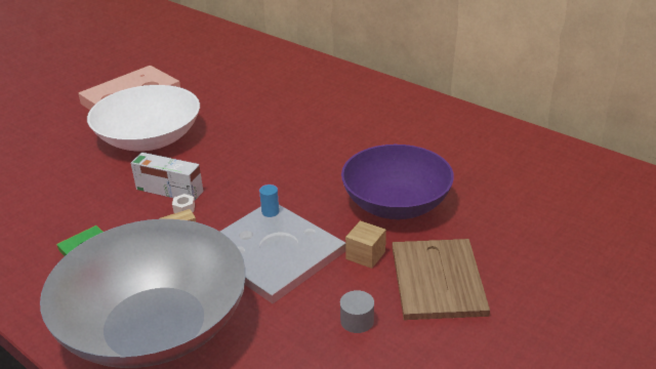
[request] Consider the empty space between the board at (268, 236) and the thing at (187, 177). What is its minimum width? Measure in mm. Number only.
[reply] 87
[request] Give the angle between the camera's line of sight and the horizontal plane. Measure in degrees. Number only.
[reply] 35
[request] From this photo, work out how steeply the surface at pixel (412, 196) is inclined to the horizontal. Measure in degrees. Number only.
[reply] 1
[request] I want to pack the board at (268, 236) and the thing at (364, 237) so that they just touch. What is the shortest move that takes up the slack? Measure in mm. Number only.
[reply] 7
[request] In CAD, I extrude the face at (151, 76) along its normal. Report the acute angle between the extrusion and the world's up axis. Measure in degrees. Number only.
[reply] 0
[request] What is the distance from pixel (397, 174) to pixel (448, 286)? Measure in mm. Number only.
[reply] 221
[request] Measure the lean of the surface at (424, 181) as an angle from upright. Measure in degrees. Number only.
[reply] 49
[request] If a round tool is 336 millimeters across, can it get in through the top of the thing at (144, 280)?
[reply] no
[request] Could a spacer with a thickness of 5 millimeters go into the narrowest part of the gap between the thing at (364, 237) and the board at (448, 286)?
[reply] yes
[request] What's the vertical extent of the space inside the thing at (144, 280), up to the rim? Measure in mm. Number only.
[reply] 59
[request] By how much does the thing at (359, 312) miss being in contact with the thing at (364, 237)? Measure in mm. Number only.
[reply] 67
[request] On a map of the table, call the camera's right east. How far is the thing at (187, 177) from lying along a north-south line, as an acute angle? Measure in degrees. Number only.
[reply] 67
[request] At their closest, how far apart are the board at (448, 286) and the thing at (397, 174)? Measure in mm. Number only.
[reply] 32
